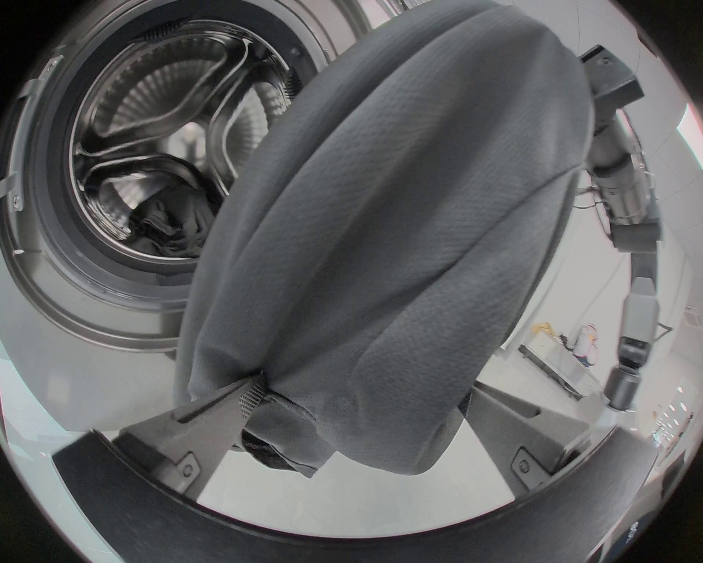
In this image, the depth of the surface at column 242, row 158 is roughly 35.2 cm.
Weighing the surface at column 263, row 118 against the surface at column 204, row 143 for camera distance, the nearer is the surface at column 204, row 143.
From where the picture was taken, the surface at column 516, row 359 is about 142.7 cm away.
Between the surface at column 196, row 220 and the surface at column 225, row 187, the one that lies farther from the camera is the surface at column 225, row 187.
